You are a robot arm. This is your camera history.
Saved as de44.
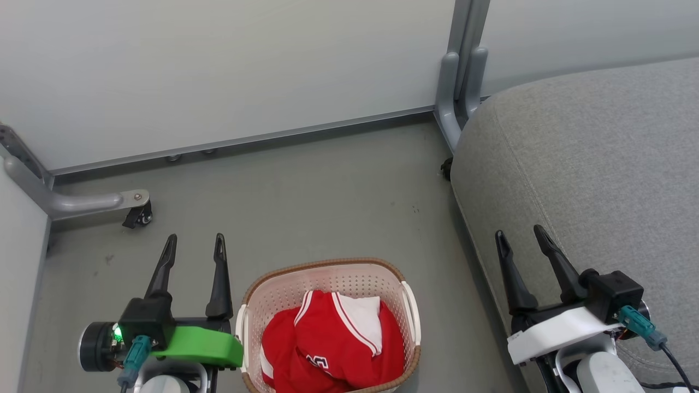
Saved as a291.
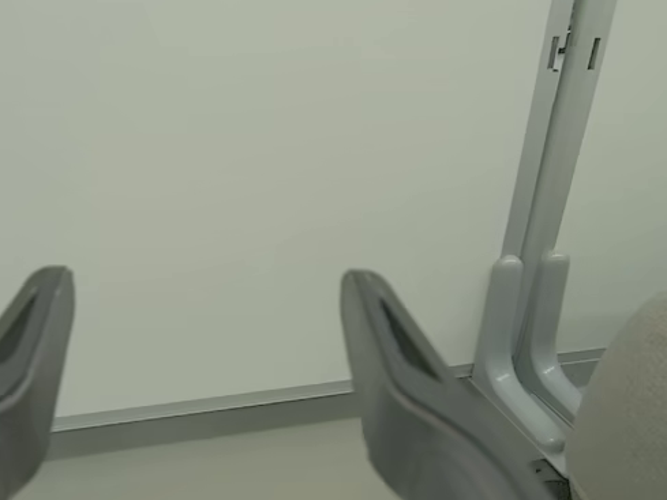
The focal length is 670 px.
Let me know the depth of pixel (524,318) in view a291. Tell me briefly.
92.2 centimeters, roughly.

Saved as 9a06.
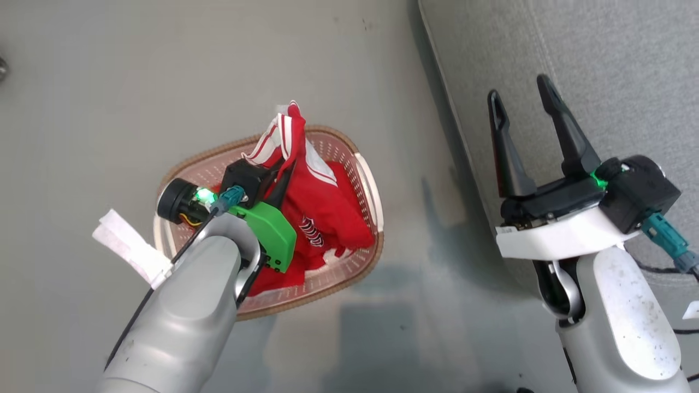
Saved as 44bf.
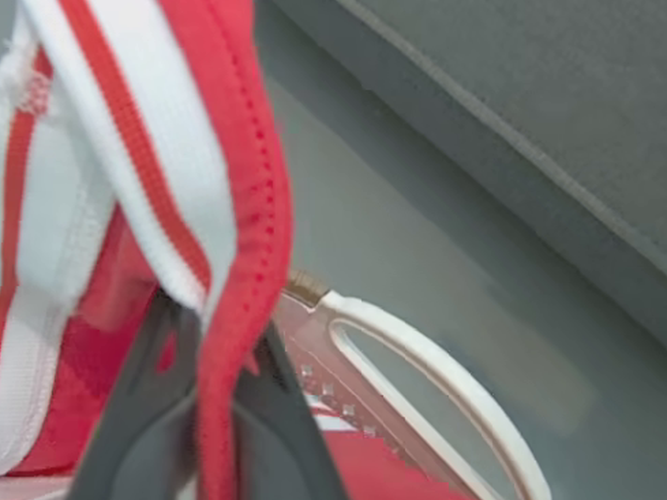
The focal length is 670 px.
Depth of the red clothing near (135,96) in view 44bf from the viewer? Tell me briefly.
It's roughly 8.7 centimeters from the lens.

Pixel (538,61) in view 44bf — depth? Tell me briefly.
It's about 35.2 centimeters away.

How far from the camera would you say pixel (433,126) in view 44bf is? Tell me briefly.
Somewhere near 43.2 centimeters.

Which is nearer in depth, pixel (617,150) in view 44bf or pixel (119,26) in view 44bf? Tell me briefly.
Pixel (119,26) in view 44bf sits closer.

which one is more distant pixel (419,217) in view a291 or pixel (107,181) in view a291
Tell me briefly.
Pixel (419,217) in view a291 lies farther out.

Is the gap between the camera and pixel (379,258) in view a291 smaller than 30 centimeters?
nope

